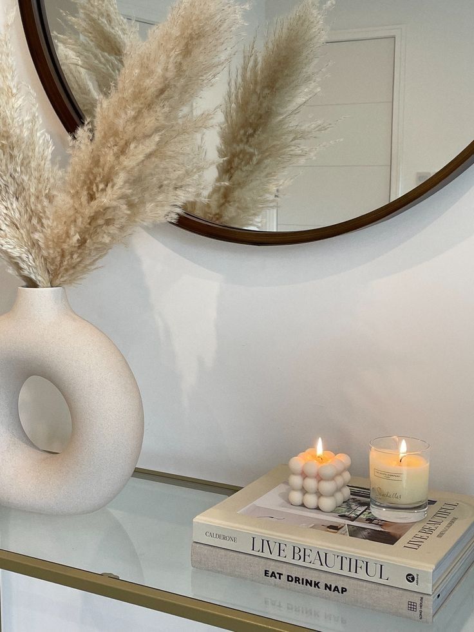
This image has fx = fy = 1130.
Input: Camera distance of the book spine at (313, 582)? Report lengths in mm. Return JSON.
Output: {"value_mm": 1114}
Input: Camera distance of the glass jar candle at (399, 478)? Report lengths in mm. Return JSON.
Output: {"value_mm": 1162}
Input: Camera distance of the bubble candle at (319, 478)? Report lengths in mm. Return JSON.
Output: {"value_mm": 1200}
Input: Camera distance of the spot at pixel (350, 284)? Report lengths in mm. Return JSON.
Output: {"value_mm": 1312}
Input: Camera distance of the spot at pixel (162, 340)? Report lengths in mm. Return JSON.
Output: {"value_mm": 1453}
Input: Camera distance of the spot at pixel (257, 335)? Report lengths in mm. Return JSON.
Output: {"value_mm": 1380}
